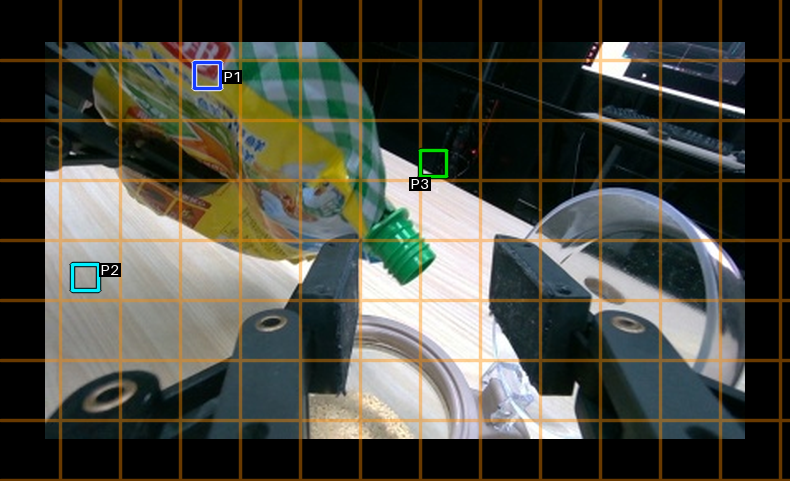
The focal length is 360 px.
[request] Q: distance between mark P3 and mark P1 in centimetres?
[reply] Approximately 171.1 centimeters
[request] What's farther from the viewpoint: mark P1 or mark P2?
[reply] Mark P2
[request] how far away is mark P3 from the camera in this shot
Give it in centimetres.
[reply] Approximately 177.0 centimeters
